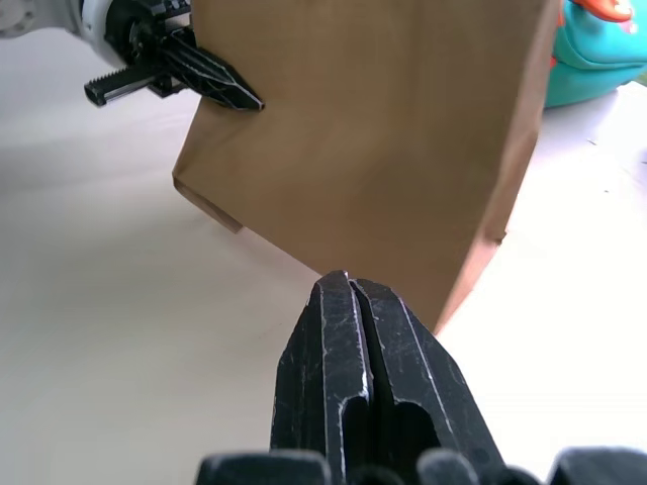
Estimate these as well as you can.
depth gap point [588, 178] vs point [378, 394]: 28.0 cm.
range to point [354, 308]: 7.4 cm.
point [586, 230] z-depth: 29.9 cm.
point [131, 23] range from camera: 24.0 cm.
viewer distance to point [359, 389]: 5.8 cm.
point-to-point distance point [216, 205]–point [131, 23]: 12.1 cm.
depth of point [216, 205]: 25.4 cm.
